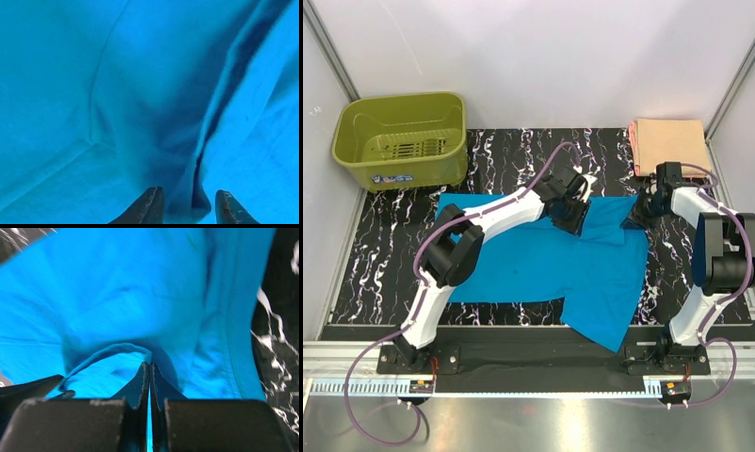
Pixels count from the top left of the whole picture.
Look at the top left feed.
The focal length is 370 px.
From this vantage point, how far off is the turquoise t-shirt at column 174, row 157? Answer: 16.9 centimeters.
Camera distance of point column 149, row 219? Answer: 10.5 centimeters.
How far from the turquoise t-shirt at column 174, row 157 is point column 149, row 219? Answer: 6.6 centimeters.
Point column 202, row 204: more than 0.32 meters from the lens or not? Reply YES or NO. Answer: NO.
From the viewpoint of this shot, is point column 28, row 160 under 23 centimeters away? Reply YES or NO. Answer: YES.
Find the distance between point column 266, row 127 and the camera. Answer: 18.7 centimeters.
